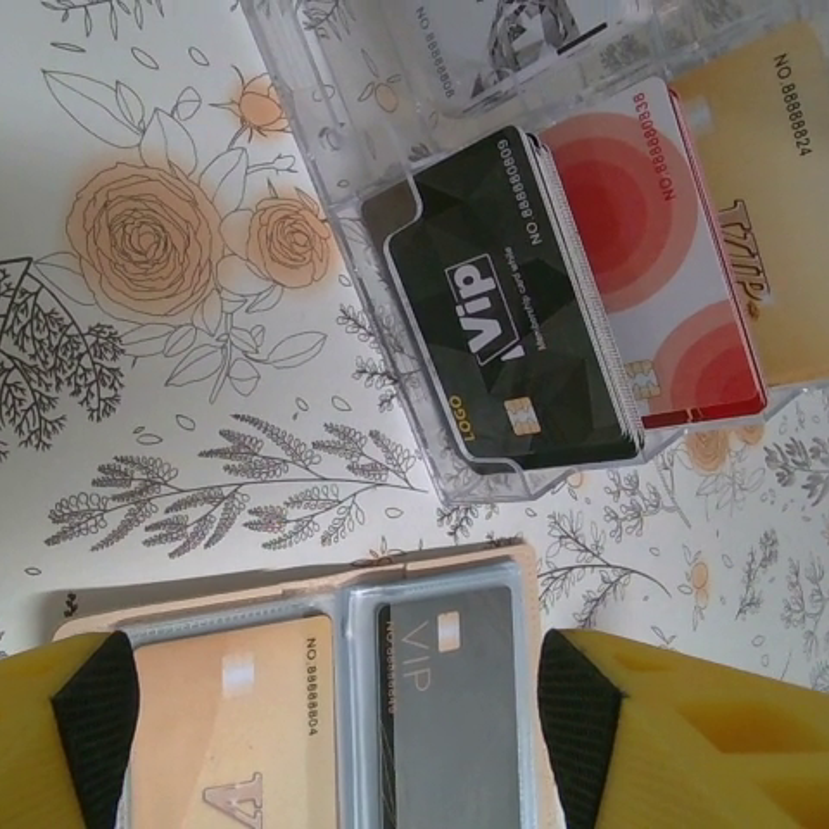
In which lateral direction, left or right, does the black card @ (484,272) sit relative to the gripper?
For the black card @ (484,272), it's right.
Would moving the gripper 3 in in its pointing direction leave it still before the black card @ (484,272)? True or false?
true
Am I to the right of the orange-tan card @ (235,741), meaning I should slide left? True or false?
true
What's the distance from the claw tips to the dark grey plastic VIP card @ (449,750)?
4.9 in.
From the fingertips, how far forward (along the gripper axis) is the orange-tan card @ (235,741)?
Roughly 1.6 in ahead of the tips.
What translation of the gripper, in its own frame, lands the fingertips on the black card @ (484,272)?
Move 1.6 in to the right, 1.1 in up and 4.4 in forward.
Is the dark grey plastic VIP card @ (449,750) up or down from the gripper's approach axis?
It's down in the gripper's frame.
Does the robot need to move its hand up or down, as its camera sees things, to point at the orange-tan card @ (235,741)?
Down, in the camera frame.
